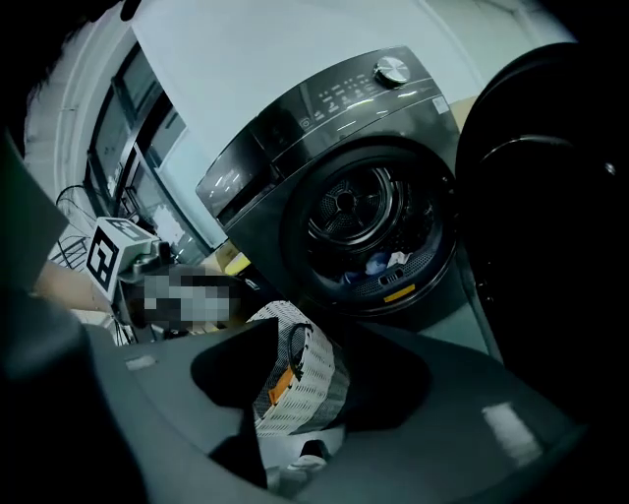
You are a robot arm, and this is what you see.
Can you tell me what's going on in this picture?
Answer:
A wide-angle gripper camera looks toward a dark front-loading laundry machine with its round door open and some fabric inside, with a pale woven basket in front of it.
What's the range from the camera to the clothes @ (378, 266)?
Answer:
About 453 mm from the camera.
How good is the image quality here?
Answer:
It is a slightly soft, cool-toned fisheye image with very dark edges and a small pixelated patch on the left.
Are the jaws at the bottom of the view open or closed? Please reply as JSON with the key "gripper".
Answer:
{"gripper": "open"}
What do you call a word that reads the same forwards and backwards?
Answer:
A palindrome
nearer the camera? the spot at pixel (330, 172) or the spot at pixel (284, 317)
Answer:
Looks like the spot at pixel (330, 172).
